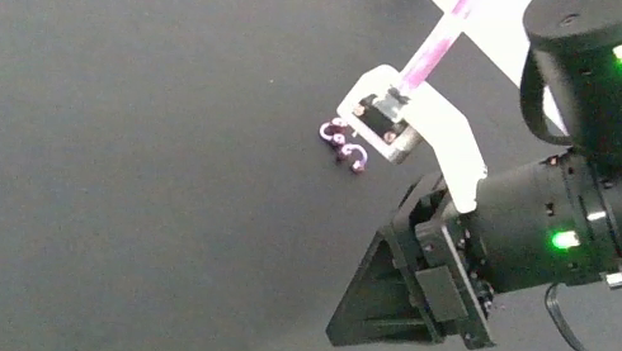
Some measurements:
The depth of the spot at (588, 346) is 19 inches.
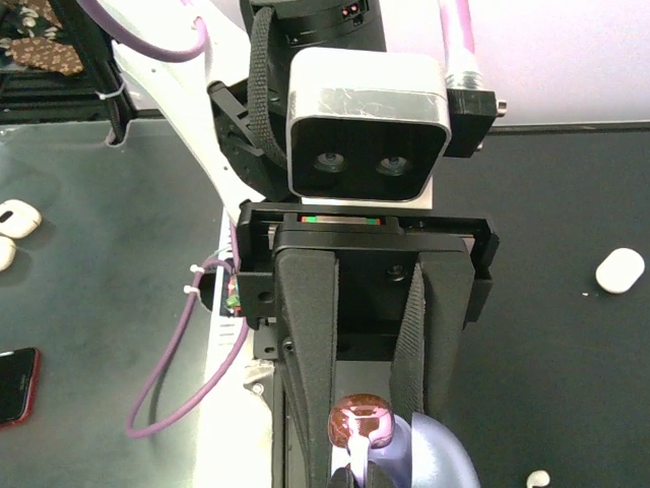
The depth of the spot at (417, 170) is 6 inches.
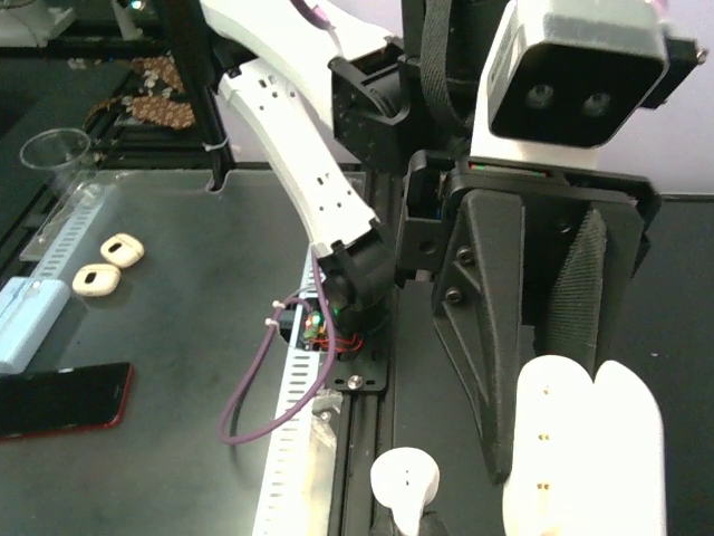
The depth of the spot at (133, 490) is 19 inches.
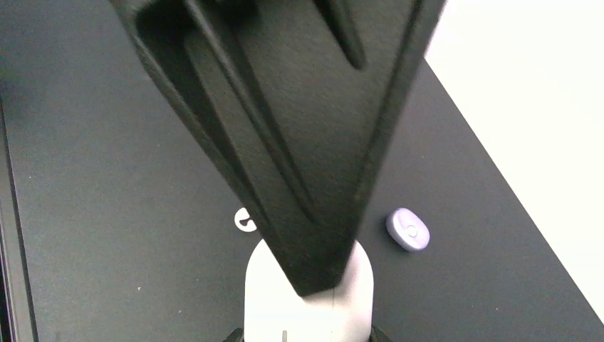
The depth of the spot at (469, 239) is 19 inches.
